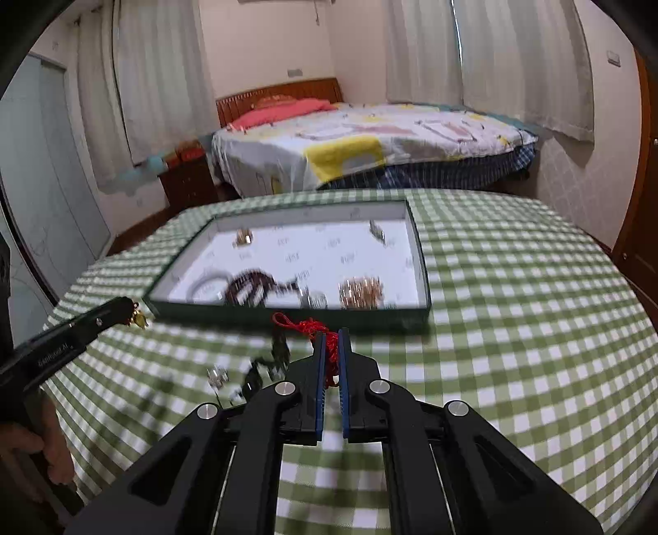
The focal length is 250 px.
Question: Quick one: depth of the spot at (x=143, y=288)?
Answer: 32.8 cm.

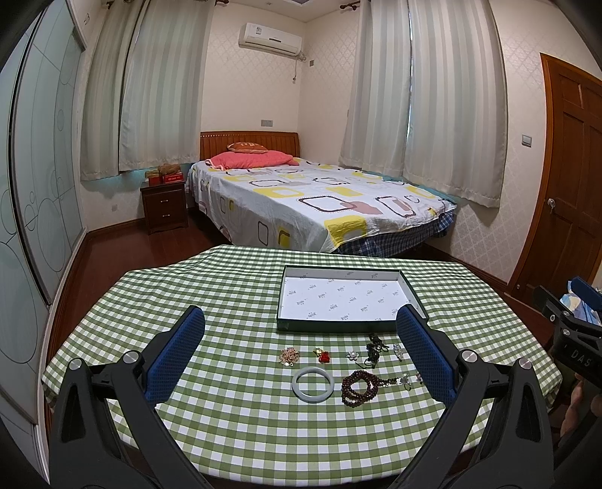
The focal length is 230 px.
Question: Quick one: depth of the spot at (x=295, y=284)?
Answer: 58.8 cm.

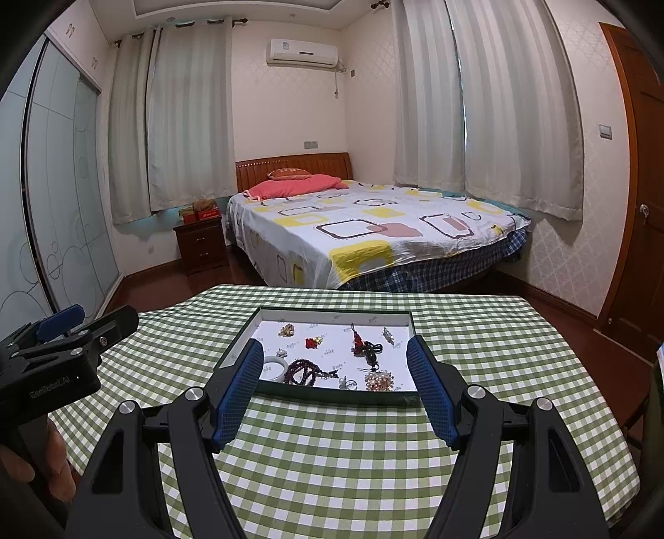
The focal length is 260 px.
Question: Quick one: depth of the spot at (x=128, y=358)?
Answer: 41.3 cm.

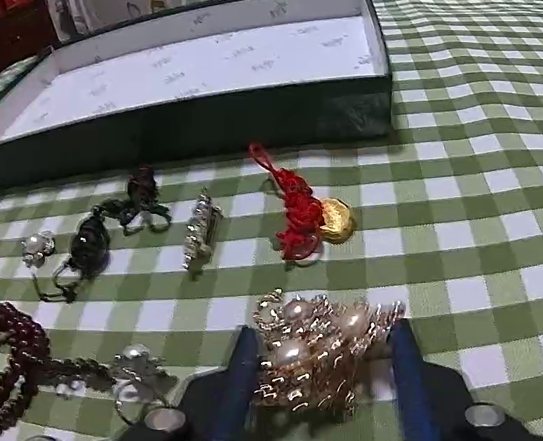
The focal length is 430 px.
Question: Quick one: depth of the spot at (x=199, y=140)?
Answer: 21.9 cm.

